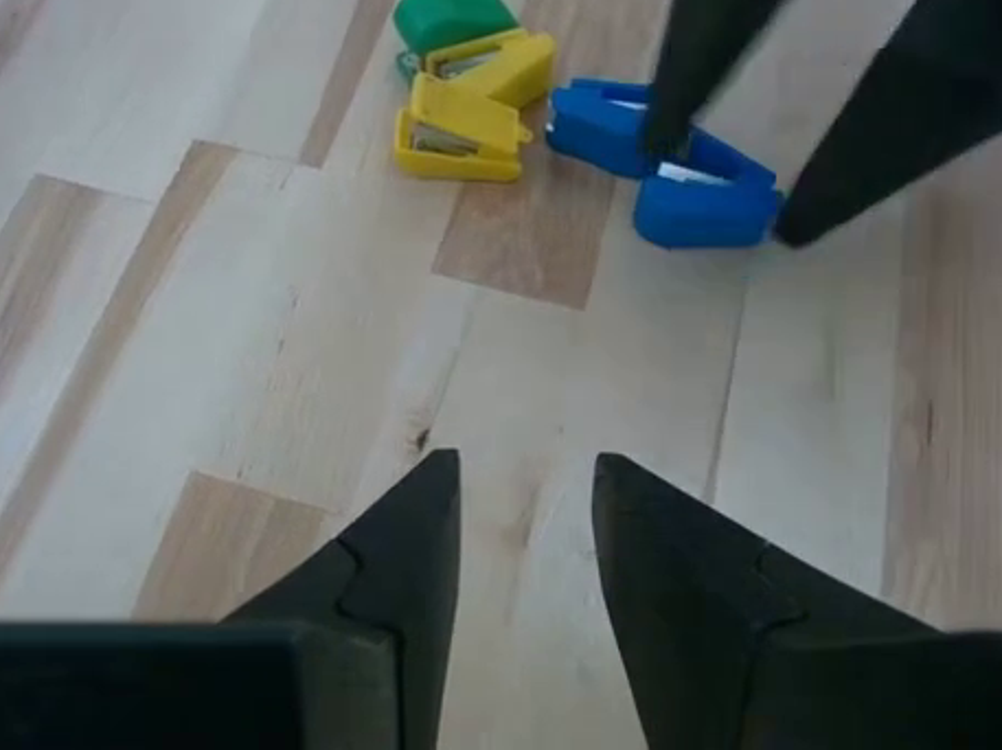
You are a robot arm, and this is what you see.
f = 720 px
Measured end to end, the yellow stapler at (457, 137) is approximately 3.8 cm.
